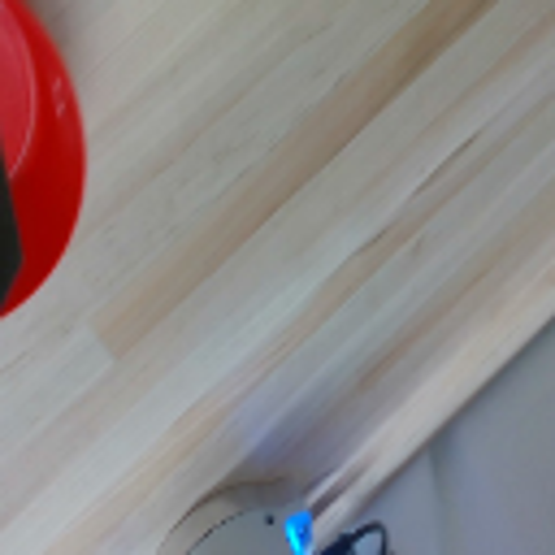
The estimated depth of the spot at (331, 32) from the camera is 31 cm.
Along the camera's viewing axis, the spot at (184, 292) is 35 cm out.
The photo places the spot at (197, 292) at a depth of 36 cm.
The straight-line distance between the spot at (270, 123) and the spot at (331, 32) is 5 cm.
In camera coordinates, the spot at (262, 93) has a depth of 31 cm.
